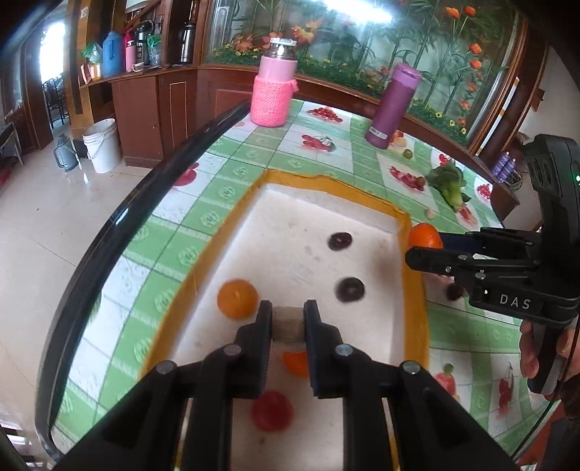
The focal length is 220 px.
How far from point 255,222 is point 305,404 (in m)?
0.185

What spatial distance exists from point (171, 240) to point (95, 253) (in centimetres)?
9.0

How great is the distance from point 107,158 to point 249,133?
1.594 metres

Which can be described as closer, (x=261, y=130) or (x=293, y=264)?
(x=293, y=264)

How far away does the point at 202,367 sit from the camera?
0.063 meters

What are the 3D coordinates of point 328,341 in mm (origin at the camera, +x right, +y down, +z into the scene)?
(17, 37, 82)

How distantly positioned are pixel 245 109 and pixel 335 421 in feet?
1.816

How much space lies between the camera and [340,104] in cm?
100.3

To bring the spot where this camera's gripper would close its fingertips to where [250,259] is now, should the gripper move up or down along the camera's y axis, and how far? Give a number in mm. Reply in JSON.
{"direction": "up", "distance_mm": 25}

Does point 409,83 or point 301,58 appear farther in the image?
point 301,58

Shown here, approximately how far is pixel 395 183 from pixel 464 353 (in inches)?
12.29

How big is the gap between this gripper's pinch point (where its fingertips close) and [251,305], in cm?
4.6

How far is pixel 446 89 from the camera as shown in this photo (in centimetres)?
81.3

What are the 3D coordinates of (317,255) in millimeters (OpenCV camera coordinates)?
(32, 6, 231)

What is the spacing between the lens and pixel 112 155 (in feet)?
3.907

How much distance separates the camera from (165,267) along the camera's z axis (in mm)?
188

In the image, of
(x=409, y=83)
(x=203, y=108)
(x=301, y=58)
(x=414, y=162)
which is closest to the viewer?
(x=409, y=83)

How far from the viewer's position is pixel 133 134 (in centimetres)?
110.7

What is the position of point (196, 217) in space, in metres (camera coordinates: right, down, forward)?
(-0.100, -0.036, 0.230)

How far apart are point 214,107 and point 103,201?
0.956 meters

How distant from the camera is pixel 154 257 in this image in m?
0.191

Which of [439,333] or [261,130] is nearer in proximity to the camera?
[439,333]

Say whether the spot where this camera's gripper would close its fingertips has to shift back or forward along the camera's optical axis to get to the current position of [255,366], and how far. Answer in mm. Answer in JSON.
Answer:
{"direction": "back", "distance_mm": 62}

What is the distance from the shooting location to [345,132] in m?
0.465

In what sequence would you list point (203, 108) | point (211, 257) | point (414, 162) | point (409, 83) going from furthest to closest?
point (203, 108) → point (414, 162) → point (409, 83) → point (211, 257)

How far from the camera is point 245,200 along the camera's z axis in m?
0.220

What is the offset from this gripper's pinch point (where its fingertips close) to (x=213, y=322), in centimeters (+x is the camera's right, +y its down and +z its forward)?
(-6.0, 2.5, 3.9)
